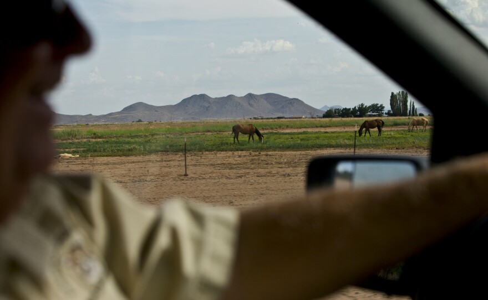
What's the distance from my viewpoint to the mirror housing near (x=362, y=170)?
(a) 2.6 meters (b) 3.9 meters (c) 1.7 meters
c

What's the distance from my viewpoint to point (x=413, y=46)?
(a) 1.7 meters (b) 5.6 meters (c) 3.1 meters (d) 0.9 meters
a

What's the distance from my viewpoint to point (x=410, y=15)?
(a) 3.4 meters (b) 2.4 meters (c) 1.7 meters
c

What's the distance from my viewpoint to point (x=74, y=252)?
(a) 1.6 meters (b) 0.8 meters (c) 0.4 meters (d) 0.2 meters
a

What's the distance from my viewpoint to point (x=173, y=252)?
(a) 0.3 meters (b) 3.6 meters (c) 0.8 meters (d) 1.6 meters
d

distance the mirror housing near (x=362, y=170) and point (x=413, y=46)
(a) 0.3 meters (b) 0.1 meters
a

